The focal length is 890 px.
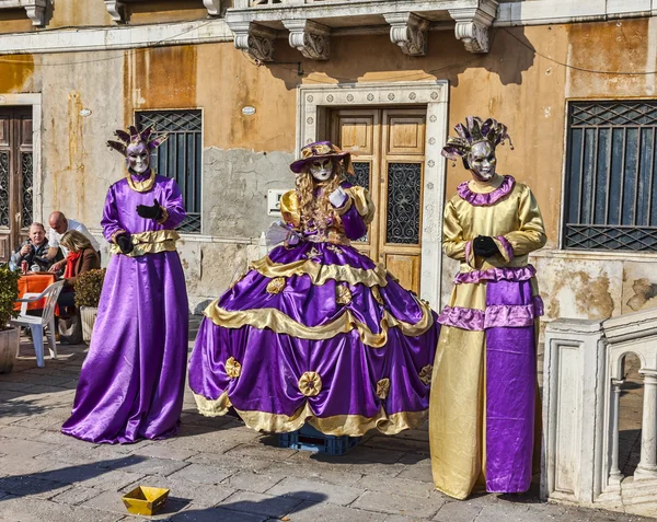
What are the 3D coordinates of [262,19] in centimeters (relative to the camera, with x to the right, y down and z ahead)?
(-75, -273, 999)

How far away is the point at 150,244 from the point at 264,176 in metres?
4.91

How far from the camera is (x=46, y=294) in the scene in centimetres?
862

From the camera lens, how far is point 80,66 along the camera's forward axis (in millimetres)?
11844

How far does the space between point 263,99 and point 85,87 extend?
2705 mm

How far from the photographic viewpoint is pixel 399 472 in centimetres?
530

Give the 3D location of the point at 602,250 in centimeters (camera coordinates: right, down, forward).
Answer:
(283, -11, 914)

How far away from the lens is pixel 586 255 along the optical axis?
358 inches

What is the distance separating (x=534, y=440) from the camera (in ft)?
17.0

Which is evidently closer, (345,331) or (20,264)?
(345,331)

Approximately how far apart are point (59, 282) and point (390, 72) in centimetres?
426

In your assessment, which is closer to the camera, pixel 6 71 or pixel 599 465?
pixel 599 465

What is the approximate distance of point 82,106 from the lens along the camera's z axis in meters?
11.9

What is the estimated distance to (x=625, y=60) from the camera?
8836 millimetres

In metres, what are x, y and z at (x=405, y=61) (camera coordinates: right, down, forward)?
(0.86, -2.22, 9.88)

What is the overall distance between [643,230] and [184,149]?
568 centimetres

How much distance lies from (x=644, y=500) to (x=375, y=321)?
181 centimetres

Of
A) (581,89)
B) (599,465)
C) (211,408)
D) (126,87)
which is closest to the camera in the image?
(599,465)

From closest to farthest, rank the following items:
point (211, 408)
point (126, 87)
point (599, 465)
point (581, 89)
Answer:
point (599, 465), point (211, 408), point (581, 89), point (126, 87)

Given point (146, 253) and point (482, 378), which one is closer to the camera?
point (482, 378)

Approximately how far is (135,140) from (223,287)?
5048mm

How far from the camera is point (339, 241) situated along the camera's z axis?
5.81m

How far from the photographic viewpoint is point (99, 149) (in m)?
11.8
